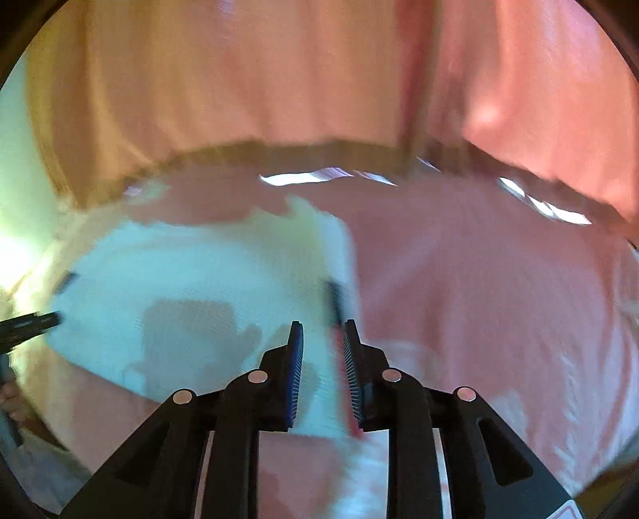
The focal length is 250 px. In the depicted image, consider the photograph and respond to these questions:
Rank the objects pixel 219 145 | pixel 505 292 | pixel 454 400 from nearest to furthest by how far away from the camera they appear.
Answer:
1. pixel 454 400
2. pixel 505 292
3. pixel 219 145

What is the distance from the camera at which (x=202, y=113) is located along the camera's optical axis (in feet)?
1.326

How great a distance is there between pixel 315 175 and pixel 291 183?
0.051 meters

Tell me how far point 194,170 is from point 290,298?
0.498 m

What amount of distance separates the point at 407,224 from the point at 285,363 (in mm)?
308

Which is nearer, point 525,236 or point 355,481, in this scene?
point 355,481

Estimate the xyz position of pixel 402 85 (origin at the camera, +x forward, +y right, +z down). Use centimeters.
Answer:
(31.2, 13.7, -30.6)

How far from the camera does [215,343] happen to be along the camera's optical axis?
204mm

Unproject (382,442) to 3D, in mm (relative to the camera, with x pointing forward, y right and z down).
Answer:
(155, 49, 135)

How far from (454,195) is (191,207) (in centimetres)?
50.3

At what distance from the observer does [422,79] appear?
0.300 meters

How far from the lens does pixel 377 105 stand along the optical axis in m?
0.346

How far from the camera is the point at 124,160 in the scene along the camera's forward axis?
0.434m

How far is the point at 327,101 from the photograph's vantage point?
366 millimetres

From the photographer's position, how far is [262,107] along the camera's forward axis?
35.8 cm

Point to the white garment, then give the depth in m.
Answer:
[191,280], 0.252 m

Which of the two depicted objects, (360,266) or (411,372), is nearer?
(411,372)

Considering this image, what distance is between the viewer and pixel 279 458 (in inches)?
6.11
